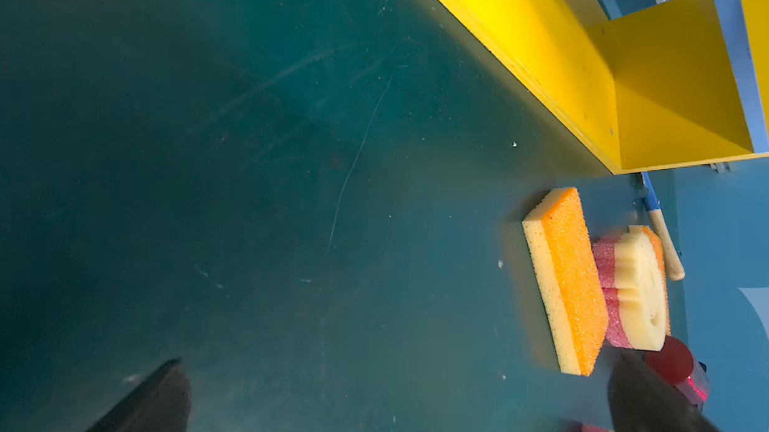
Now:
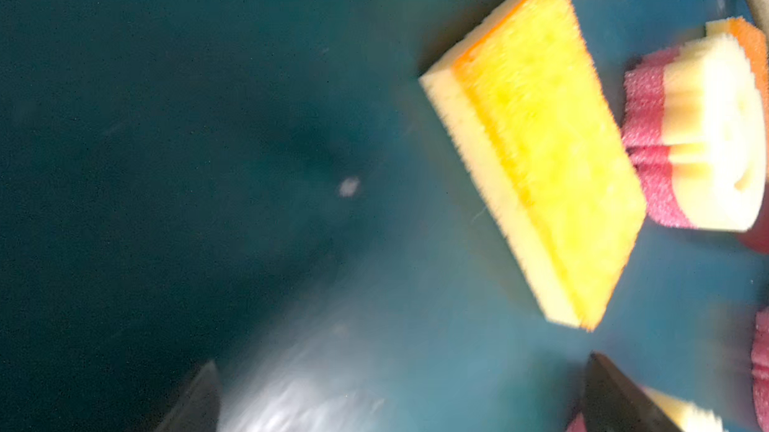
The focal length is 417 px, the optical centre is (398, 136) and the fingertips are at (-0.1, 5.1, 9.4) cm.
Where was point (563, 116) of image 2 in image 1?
[578, 255]
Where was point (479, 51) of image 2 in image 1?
[553, 215]
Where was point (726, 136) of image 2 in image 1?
[646, 290]
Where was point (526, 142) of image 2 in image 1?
[565, 263]
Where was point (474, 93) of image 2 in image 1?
[549, 233]
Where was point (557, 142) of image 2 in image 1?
[576, 267]
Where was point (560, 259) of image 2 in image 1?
[575, 329]
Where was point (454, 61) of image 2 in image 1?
[541, 217]
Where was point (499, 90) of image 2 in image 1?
[558, 234]
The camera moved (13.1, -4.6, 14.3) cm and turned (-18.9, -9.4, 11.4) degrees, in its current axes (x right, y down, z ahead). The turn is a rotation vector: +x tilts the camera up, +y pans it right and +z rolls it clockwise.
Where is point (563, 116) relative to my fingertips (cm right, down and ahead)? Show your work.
Match in image 1: (578, 255)
Lens distortion: small
With the camera's turn undone = (578, 255) rotated by (18.9, 9.4, -11.4) degrees = (668, 72)
Parallax in x = 668 - 563 = 105 px
Pixels from centre = 668 - 398 = 270 px
Depth = (focal length * move right - pixels from centre * move ahead) / parallax = (417 * 13.1 - 270 * 14.3) / 105 = (5462.7 - 3861) / 105 = 1601.7 / 105 = 15.3 cm
Right of the camera = (x - centre x) * depth / focal length = (563 - 398) * 15.3 / 417 = 6.1 cm
Down from the camera = (y - centre y) * depth / focal length = (116 - 136) * 15.3 / 417 = -0.7 cm
From the fingertips = (right, down, depth) - fingertips = (6.1, -0.7, 15.3) - (-0.1, 5.1, 9.4) = (6.2, -5.8, 5.9) cm
Between the fingers? no
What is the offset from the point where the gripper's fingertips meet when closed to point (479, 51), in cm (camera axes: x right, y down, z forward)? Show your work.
Match in image 1: (553, 215)
Lens distortion: small
With the camera's turn undone = (553, 215) rotated by (18.9, 9.4, -11.4) degrees = (638, 35)
Parallax in x = 638 - 479 = 159 px
Pixels from centre = 638 - 398 = 240 px
Depth = (focal length * move right - pixels from centre * move ahead) / parallax = (417 * 13.1 - 240 * 14.3) / 159 = (5462.7 - 3432) / 159 = 2030.7 / 159 = 12.8 cm
Right of the camera ≈ 2.5 cm
Down from the camera ≈ -2.4 cm
From the fingertips = (right, down, depth) - fingertips = (2.5, -2.4, 12.8) - (-0.1, 5.1, 9.4) = (2.6, -7.5, 3.4) cm
Between the fingers? no
